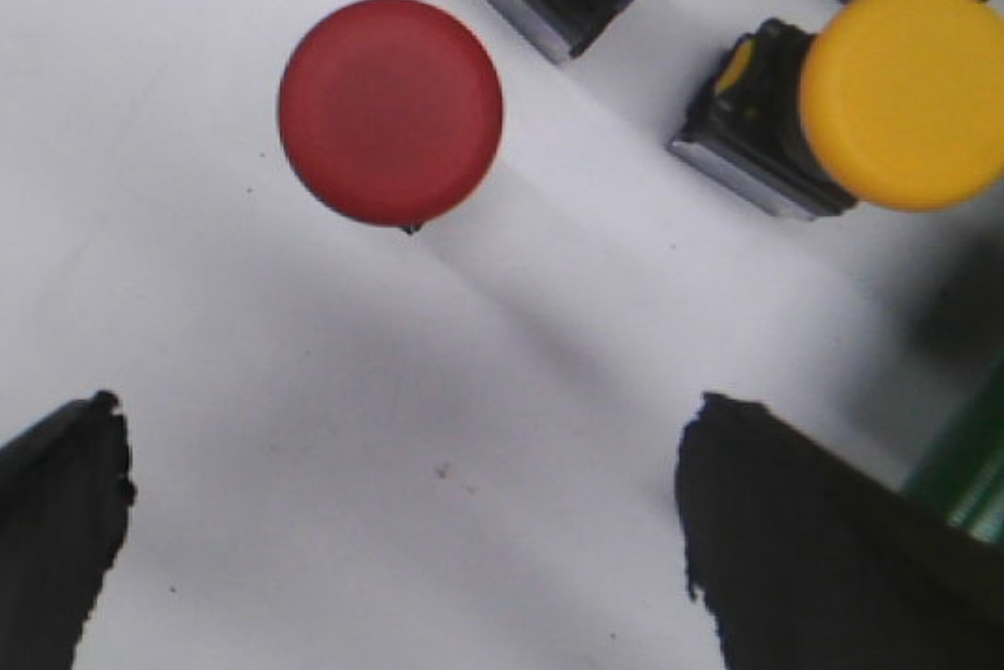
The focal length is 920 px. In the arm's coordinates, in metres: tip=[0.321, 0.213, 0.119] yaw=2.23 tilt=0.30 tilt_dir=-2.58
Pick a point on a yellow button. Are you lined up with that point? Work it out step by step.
Yellow button: at (902, 77)
Where the gripper would land: (380, 353)
Gap right in the picture ≈ 0.084 m
Gap up in the picture ≈ 0.064 m
Picture right, in the arm's axes = (cos(yaw), sin(yaw)) = (cos(2.23), sin(2.23)) = (-0.612, 0.790)
Picture up, in the arm's axes = (-sin(yaw), cos(yaw)) = (-0.790, -0.612)
Move = gap right · picture right + gap up · picture up = 0.084 · (-0.612, 0.790) + 0.064 · (-0.790, -0.612) = (-0.102, 0.027) m
New position = tip + move = (0.321, 0.213) + (-0.102, 0.027) = (0.219, 0.240) m
Length of the move = √((-0.102)² + 0.027²) = 0.106 m
Lined up (within 0.02 m)? 0.106 ≥ 0.02, so no
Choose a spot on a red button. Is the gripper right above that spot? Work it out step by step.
Red button: at (392, 94)
Where the gripper would land: (380, 353)
Gap right in the picture ≈ -0.002 m
Gap up in the picture ≈ 0.057 m
Picture right, in the arm's axes = (cos(yaw), sin(yaw)) = (cos(2.23), sin(2.23)) = (-0.612, 0.790)
Picture up, in the arm's axes = (-sin(yaw), cos(yaw)) = (-0.790, -0.612)
Move = gap right · picture right + gap up · picture up = -0.002 · (-0.612, 0.790) + 0.057 · (-0.790, -0.612) = (-0.044, -0.036) m
New position = tip + move = (0.321, 0.213) + (-0.044, -0.036) = (0.277, 0.177) m
Length of the move = √((-0.044)² + (-0.036)²) = 0.057 m
Lined up (within 0.02 m)? 0.057 ≥ 0.02, so no
